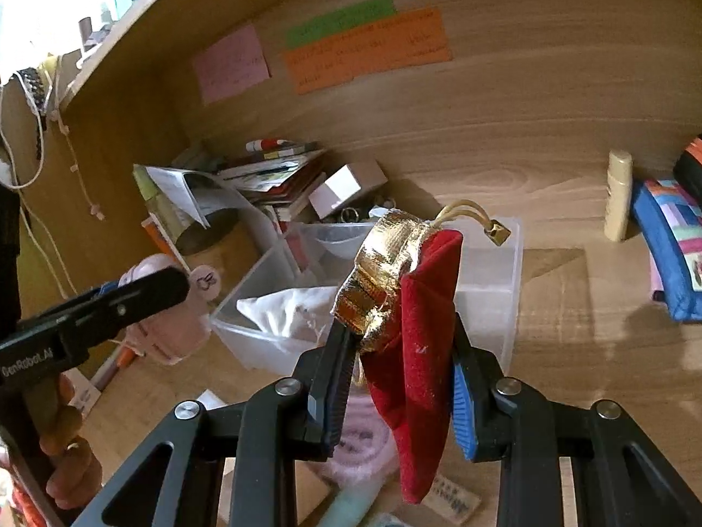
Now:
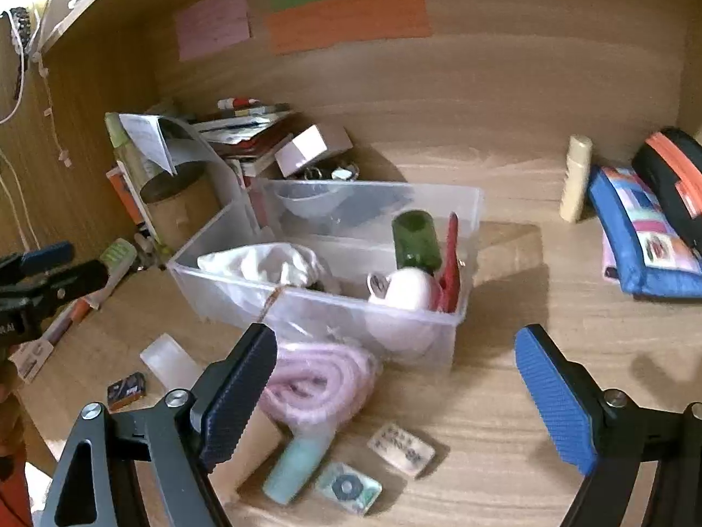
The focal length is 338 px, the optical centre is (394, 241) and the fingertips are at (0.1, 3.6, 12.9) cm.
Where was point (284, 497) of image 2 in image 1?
out of view
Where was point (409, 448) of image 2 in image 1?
[455, 498]
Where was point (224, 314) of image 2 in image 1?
[269, 361]
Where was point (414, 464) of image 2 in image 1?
[460, 512]
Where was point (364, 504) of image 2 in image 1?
out of view
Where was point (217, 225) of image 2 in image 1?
[259, 272]
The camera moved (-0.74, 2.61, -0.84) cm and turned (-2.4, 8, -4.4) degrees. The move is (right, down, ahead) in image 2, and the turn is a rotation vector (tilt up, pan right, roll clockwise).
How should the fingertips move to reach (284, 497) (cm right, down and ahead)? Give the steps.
In image 1: out of view, so can't triangulate
Estimated depth ≈ 15.7 cm
Right of the camera ≈ -6.8 cm
Down from the camera ≈ 15.9 cm
From the fingertips = (right, down, depth) - fingertips = (-6.8, 15.9, 15.7) - (0.1, 3.6, 12.9) = (-6.9, 12.3, 2.8) cm
Between the fingers? no
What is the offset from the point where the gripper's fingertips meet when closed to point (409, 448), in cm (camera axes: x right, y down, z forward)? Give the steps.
In image 1: (455, 498)
Lens distortion: too large to triangulate
Estimated depth ≈ 18.3 cm
Right of the camera ≈ 1.0 cm
Down from the camera ≈ 13.0 cm
From the fingertips = (right, down, depth) - fingertips = (1.0, 13.0, 18.3) - (0.1, 3.6, 12.9) = (0.9, 9.4, 5.4) cm
Between the fingers? no
